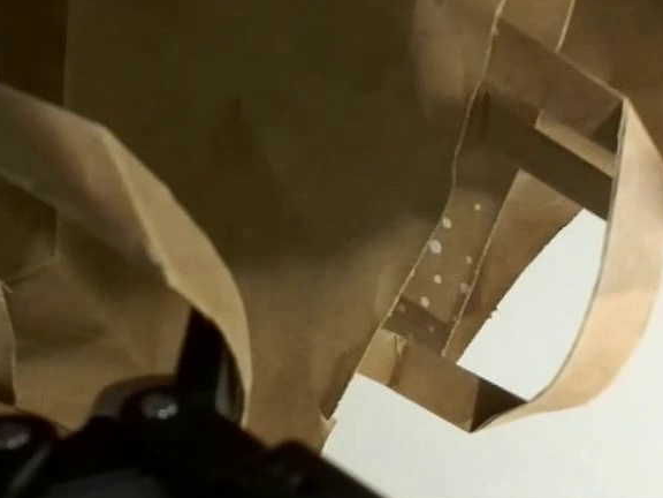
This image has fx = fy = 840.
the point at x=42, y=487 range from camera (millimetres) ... 103
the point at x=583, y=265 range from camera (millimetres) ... 719
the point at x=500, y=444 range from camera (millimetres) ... 644
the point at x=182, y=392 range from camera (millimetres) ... 120
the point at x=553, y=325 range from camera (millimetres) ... 699
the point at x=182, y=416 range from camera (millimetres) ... 114
